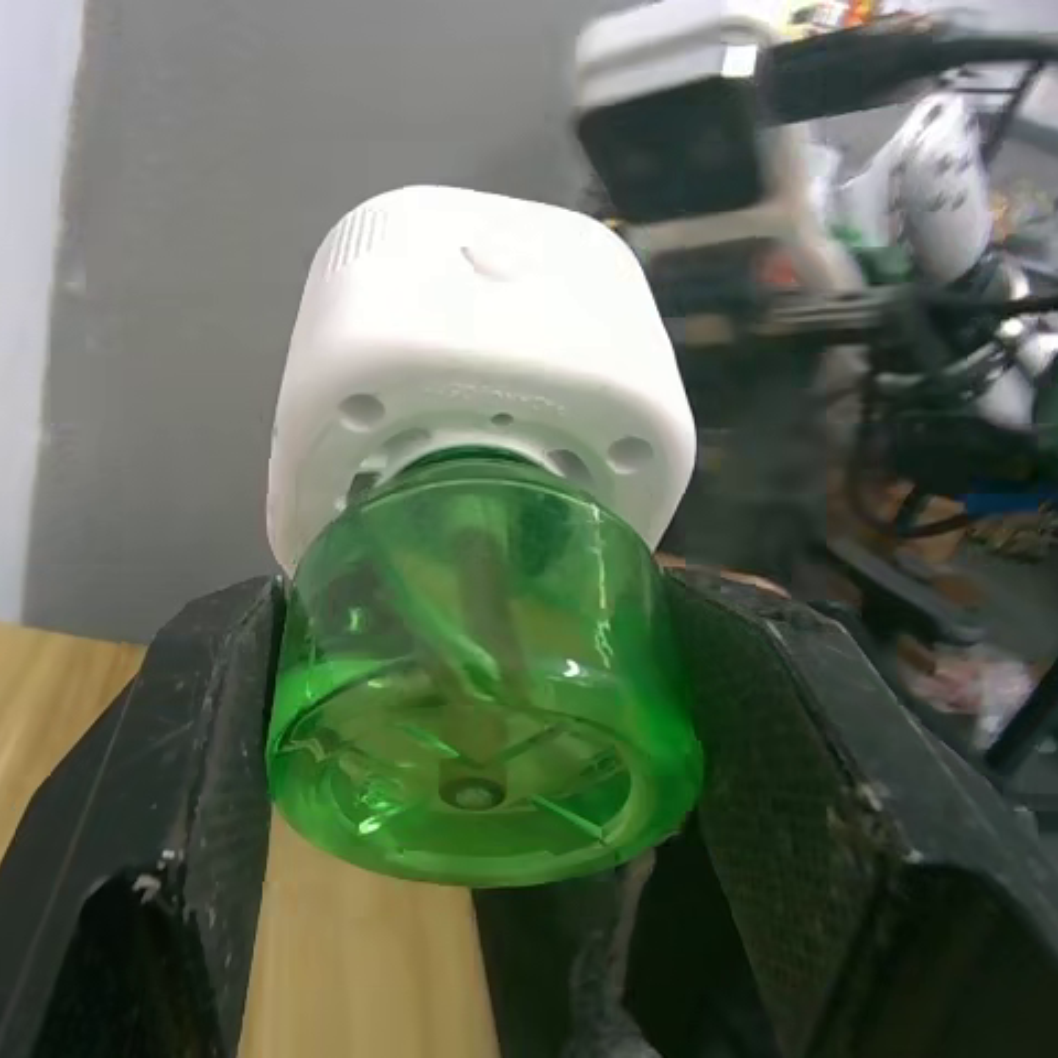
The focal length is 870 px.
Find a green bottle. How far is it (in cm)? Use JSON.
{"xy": [483, 728], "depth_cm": 8.2}
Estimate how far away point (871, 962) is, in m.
0.06
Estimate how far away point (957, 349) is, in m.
0.33
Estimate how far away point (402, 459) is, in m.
0.10
